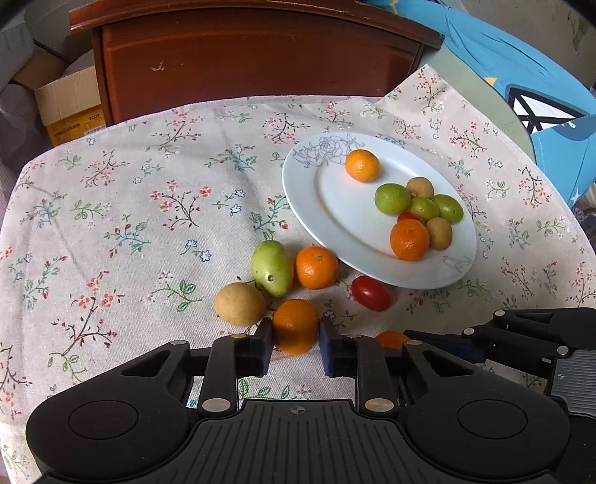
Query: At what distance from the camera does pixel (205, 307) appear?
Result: about 16.9 cm
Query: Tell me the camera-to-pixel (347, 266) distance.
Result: about 20.6 cm
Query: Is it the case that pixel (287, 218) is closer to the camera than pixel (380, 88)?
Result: yes
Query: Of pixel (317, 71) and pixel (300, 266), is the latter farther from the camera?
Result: no
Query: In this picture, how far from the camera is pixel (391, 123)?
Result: about 35.3 cm
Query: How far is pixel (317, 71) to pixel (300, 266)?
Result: about 28.1 cm
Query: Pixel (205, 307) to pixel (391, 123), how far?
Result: about 35.0 cm
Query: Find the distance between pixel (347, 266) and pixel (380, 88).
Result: about 32.1 cm
